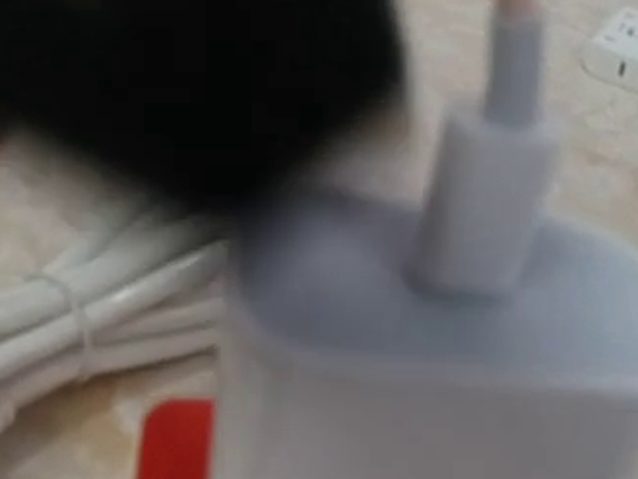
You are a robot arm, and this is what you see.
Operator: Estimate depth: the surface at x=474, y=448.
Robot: Maybe 8.3 centimeters.
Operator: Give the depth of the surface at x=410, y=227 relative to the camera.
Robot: 9.2 centimeters, roughly.
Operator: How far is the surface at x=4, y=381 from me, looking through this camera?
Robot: I'd say 22.3 centimeters.
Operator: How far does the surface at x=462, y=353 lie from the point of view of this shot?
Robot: Looks like 8.0 centimeters.
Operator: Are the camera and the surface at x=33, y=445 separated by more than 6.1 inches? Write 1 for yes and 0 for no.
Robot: 1
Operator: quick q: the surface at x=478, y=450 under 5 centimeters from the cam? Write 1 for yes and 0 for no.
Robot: 0
